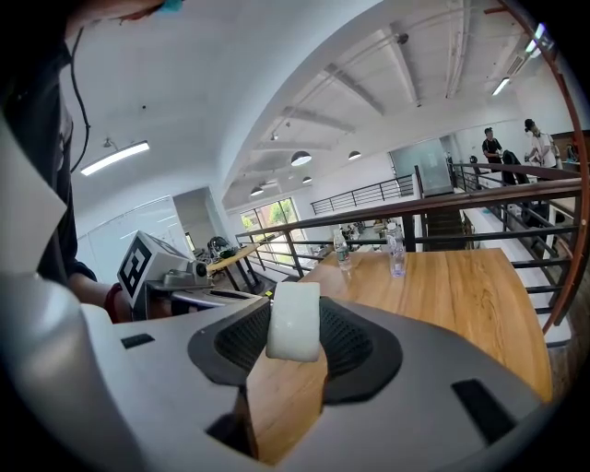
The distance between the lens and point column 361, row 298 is 1.6 feet.
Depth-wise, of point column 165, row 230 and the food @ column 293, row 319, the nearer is the food @ column 293, row 319.
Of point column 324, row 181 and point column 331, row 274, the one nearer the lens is point column 331, row 274.
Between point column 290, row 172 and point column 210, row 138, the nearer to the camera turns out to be point column 210, row 138.
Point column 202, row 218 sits 14.9 feet from the camera.
